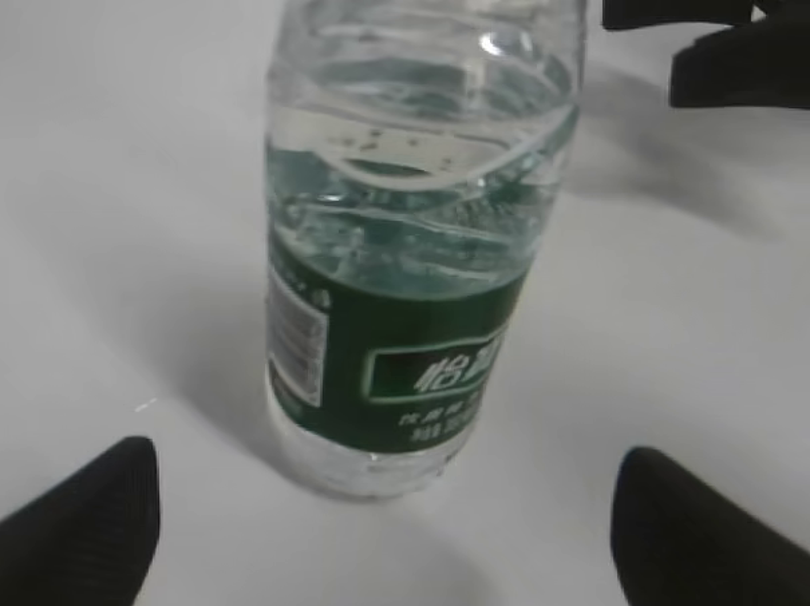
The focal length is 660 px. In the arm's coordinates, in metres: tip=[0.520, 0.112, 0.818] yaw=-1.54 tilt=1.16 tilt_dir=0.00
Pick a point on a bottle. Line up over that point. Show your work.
Bottle: at (409, 266)
Where the gripper would land: (376, 598)
Gap right in the image ~ 0.002 m
Gap up in the image ~ 0.029 m
Image right, in the arm's axes = (cos(yaw), sin(yaw)) = (cos(-1.54), sin(-1.54)) = (0.031, -1.000)
Image up, in the arm's axes = (-sin(yaw), cos(yaw)) = (1.000, 0.031)
Move = gap right * image right + gap up * image up = 0.002 * (0.031, -1.000) + 0.029 * (1.000, 0.031) = (0.029, -0.001) m
Target = tip + move = (0.520, 0.112) + (0.029, -0.001) = (0.549, 0.111) m
Distance to move = sqrt(0.029**2 + (-0.001)**2) = 0.029 m
Lined up to begin with (within 0.02 m)? 0.029 >= 0.02, so no
